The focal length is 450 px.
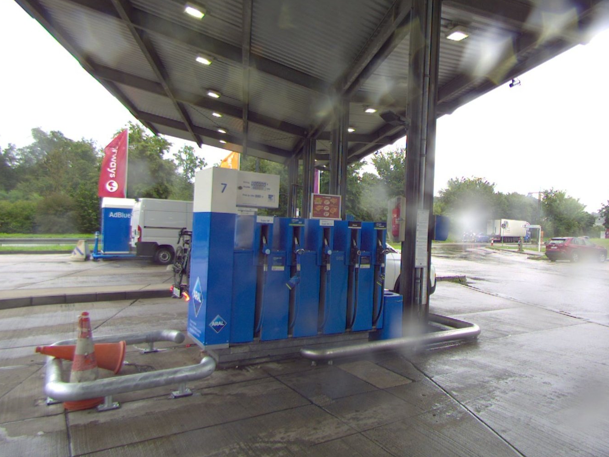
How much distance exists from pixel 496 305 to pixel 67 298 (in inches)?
317

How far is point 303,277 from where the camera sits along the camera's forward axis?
521 cm

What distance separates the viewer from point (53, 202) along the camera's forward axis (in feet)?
129

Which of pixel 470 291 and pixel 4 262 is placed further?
pixel 4 262

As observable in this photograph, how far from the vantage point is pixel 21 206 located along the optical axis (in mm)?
40462

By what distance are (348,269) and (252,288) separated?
1250mm

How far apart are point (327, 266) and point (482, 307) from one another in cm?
437

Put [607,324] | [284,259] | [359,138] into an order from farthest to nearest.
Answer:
[359,138], [607,324], [284,259]

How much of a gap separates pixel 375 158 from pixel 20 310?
2316 inches

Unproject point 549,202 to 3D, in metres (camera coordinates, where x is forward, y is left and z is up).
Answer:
(74.23, -42.19, 4.36)

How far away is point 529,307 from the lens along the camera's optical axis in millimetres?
8331

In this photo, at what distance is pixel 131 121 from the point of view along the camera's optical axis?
4428 centimetres

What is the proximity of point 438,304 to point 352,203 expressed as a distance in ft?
154

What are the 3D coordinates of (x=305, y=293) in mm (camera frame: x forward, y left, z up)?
(5220, -16, -723)

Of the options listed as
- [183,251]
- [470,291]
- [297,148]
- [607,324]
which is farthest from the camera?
[297,148]

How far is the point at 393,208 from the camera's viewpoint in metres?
6.10

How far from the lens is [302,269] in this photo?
205 inches

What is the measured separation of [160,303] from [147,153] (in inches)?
1417

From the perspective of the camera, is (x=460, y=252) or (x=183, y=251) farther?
(x=460, y=252)

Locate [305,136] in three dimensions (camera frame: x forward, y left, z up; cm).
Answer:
(1790, -8, 350)

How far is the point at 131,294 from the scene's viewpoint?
30.4 feet

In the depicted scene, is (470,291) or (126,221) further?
(126,221)

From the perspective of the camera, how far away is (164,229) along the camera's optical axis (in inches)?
698
